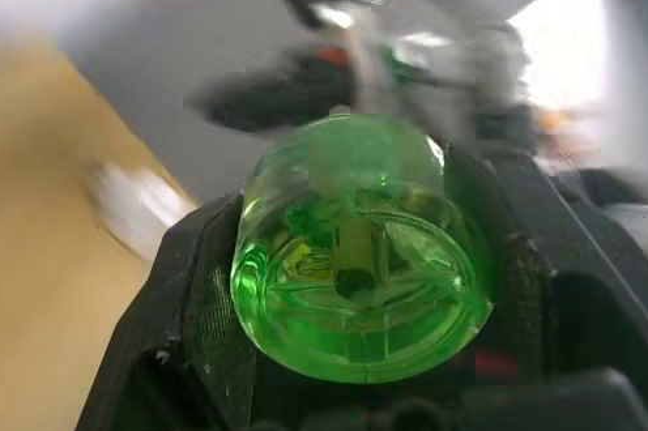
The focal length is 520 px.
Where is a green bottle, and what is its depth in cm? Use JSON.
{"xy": [362, 278], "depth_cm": 9.0}
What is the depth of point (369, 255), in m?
0.088
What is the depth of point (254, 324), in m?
0.088
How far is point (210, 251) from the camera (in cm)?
8.4
